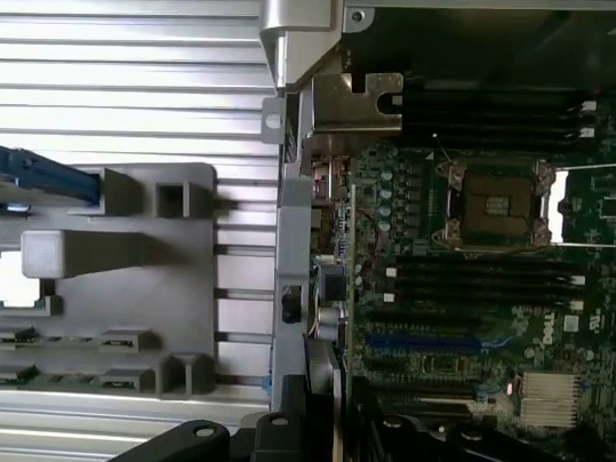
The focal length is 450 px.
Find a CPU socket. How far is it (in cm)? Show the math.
Location: (496, 202)
Edge pixels: (447, 203), (545, 207)
Size in pixels = √((545 - 447)² + (207 - 203)²) = 98 px
True size ≈ 7.7 cm
Depth = focal length × true size / size in pixels = 450 × 7.7 / 98 = 35.4 cm
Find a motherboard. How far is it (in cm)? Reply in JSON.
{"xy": [502, 268], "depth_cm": 36.6}
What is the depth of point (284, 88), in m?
0.234
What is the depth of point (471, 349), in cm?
37.3
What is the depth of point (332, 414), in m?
0.136
